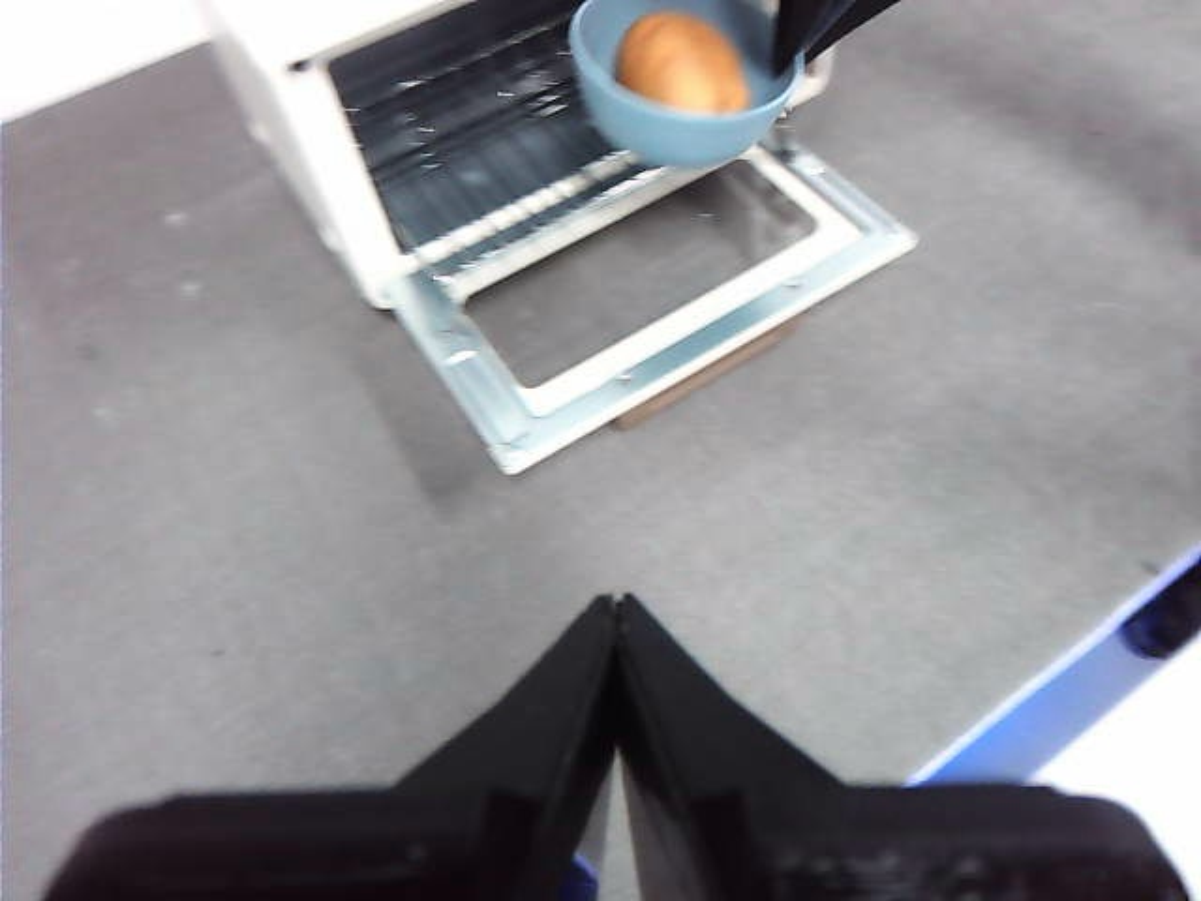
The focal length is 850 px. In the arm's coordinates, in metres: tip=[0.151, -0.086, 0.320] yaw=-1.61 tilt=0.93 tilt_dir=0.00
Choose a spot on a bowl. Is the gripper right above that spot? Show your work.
Bowl: pixel (674, 126)
Spot straight below the gripper: (661, 895)
Error right in the picture ≈ 0.020 m
Error up in the picture ≈ 0.324 m
Picture right, in the arm's axes = (cos(yaw), sin(yaw)) = (cos(-1.61), sin(-1.61)) = (-0.039, -0.999)
Picture up, in the arm's axes = (-sin(yaw), cos(yaw)) = (0.999, -0.039)
Move = error right * picture right + error up * picture up = 0.020 * (-0.039, -0.999) + 0.324 * (0.999, -0.039) = (0.323, -0.033) m
New position = tip + move = (0.151, -0.086) + (0.323, -0.033) = (0.474, -0.119) m
Distance to move = sqrt(0.323^2 + (-0.033)^2) = 0.325 m
Lined up (within 0.02 m)? 0.325 >= 0.02, so no
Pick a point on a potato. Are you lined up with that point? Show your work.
Potato: pixel (678, 62)
Spot straight below the gripper: (661, 895)
Error right in the picture ≈ 0.023 m
Error up in the picture ≈ 0.360 m
Picture right, in the arm's axes = (cos(yaw), sin(yaw)) = (cos(-1.61), sin(-1.61)) = (-0.039, -0.999)
Picture up, in the arm's axes = (-sin(yaw), cos(yaw)) = (0.999, -0.039)
Move = error right * picture right + error up * picture up = 0.023 * (-0.039, -0.999) + 0.360 * (0.999, -0.039) = (0.359, -0.037) m
New position = tip + move = (0.151, -0.086) + (0.359, -0.037) = (0.510, -0.123) m
Distance to move = sqrt(0.359^2 + (-0.037)^2) = 0.361 m
Lined up (within 0.02 m)? 0.361 >= 0.02, so no
